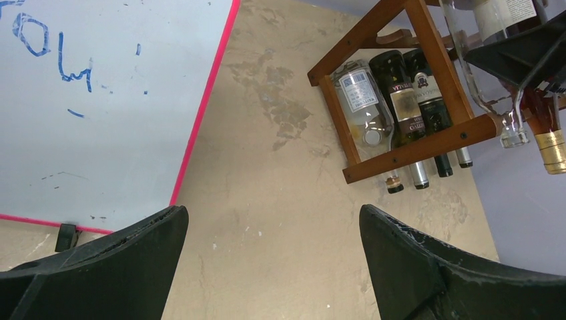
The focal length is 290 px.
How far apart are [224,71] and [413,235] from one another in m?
0.46

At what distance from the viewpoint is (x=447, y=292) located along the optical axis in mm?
67

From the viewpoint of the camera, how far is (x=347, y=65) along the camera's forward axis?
52.8 centimetres

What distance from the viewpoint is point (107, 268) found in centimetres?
8.3

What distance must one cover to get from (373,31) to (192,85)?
0.31m

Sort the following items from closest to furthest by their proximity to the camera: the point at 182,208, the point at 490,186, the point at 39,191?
the point at 182,208
the point at 39,191
the point at 490,186

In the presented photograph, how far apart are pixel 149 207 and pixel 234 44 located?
0.33 meters

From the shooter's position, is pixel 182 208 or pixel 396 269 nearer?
pixel 396 269

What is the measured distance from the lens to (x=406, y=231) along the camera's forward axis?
0.10 m

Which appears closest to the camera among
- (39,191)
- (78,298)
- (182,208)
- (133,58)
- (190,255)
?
(78,298)

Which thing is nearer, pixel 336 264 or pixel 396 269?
pixel 396 269

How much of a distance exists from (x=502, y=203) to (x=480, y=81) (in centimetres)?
50.6

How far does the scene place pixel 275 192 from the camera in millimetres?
473

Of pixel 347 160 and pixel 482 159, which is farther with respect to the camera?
pixel 482 159

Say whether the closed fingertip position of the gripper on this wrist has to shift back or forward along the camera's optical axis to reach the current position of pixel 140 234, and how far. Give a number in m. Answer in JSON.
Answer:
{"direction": "back", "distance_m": 0.046}

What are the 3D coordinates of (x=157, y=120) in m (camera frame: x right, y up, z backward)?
(-0.119, 0.039, -0.263)

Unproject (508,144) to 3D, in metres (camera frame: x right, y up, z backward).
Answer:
(0.289, 0.024, -0.370)

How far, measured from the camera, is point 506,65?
33.4cm

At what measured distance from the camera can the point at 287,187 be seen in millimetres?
486

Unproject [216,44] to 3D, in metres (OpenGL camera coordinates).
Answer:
(-0.059, 0.099, -0.238)

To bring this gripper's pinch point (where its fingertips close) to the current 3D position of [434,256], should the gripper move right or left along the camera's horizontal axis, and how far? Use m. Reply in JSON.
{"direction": "right", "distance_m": 0.049}

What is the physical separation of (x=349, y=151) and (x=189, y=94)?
0.34 meters

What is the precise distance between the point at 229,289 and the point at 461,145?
363mm

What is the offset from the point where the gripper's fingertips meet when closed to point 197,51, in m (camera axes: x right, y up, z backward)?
(-0.067, 0.118, -0.090)

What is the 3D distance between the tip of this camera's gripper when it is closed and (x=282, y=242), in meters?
0.32

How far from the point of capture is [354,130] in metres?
0.53

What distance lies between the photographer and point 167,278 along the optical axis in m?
0.12
